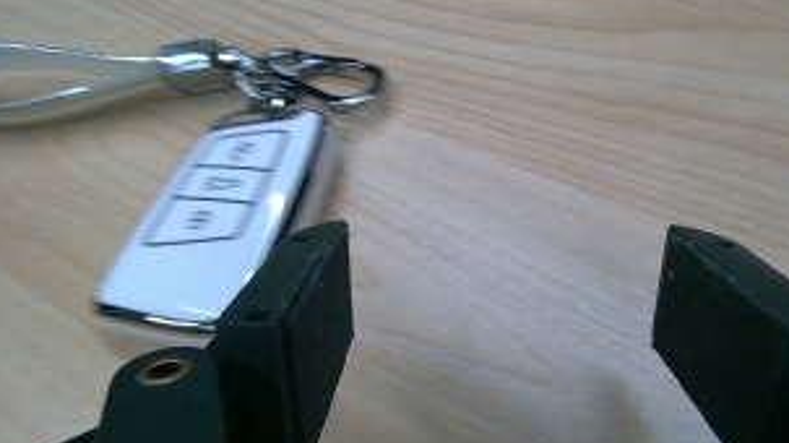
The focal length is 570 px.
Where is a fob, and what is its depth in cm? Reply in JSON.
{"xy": [227, 212], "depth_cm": 13.1}
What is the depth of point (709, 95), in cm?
16.2
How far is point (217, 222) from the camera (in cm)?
12.9
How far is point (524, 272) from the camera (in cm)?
13.5
